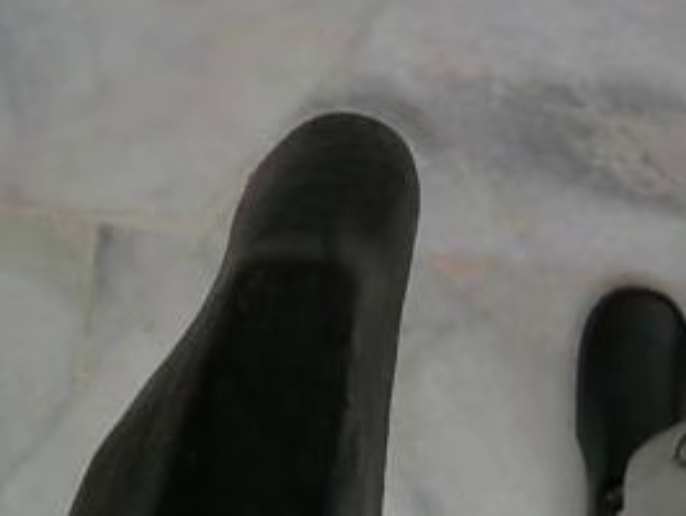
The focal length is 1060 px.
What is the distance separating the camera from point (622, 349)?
2.017ft

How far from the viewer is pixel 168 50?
0.695 meters

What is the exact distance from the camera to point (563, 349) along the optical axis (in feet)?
2.135

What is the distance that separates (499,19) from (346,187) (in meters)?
0.577

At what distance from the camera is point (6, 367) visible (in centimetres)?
73.8

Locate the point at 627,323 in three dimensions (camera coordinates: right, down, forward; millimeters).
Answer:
(170, 39, 619)

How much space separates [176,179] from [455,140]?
0.184m

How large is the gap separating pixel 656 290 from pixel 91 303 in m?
0.365

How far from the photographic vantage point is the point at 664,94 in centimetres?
62.7

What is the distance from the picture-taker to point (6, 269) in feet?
2.401

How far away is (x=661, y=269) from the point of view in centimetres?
63.7

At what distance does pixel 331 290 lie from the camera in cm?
7.4

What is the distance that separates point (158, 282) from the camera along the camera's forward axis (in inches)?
28.04

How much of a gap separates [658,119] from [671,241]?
76 mm

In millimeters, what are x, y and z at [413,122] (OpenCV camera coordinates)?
(45, -86, 659)

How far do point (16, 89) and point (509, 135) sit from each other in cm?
32.7

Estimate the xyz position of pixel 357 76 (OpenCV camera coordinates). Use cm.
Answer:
(1.0, -11.6, 66.5)
